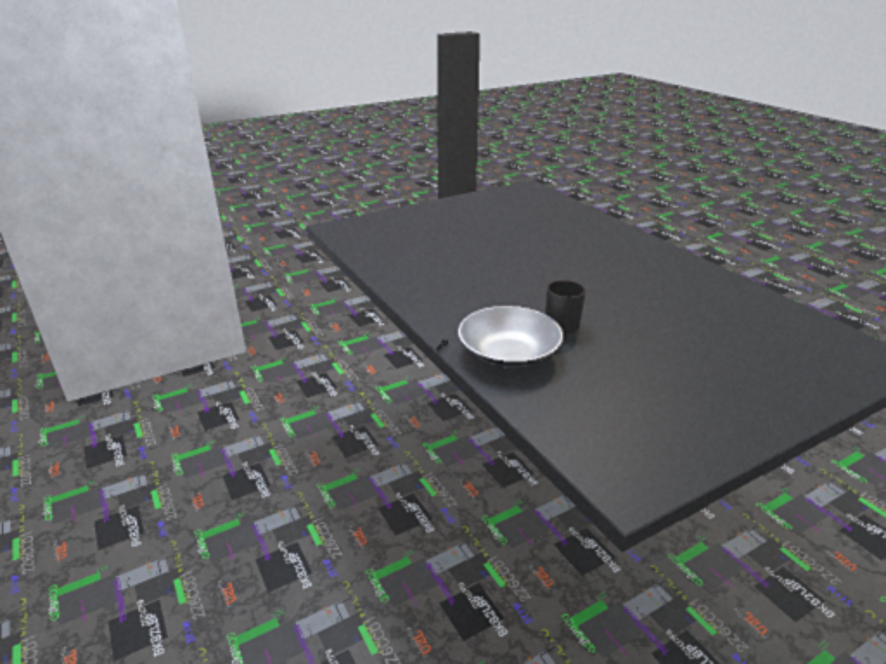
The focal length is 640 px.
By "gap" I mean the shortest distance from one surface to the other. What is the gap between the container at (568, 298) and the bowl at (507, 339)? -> 18 millimeters
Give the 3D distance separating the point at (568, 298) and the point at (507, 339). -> 120 millimeters
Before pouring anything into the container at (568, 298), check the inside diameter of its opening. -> 59 millimeters
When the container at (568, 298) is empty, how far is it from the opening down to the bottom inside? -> 66 millimeters
